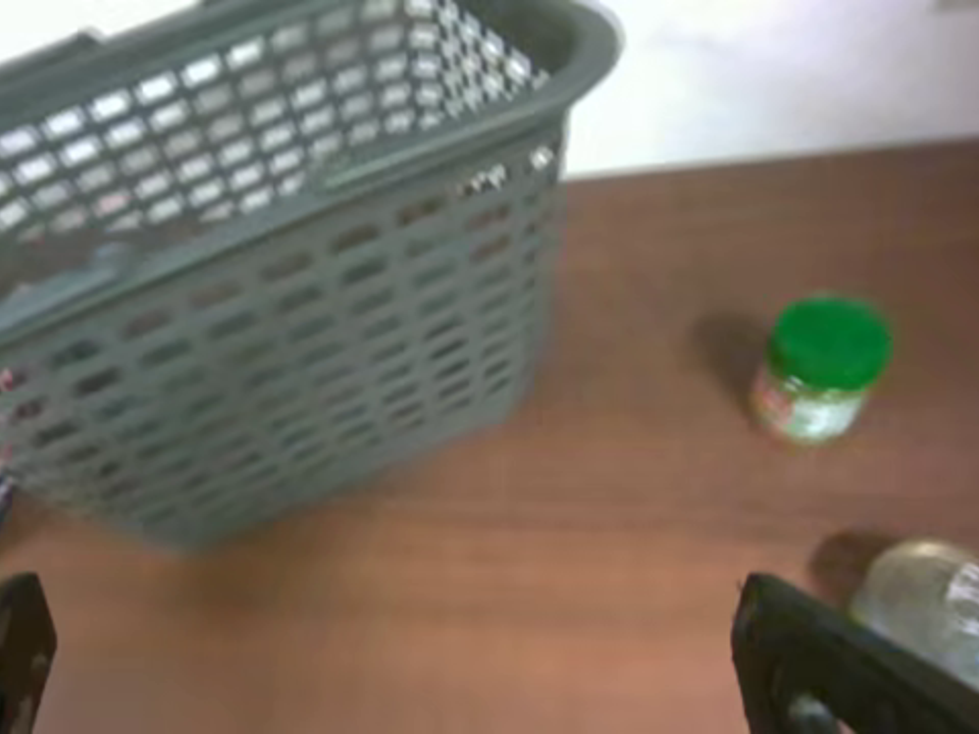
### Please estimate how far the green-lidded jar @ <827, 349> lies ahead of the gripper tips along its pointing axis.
308 mm

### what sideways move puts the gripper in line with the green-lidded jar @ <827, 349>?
Right 266 mm

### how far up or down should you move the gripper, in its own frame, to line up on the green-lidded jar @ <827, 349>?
Down 91 mm

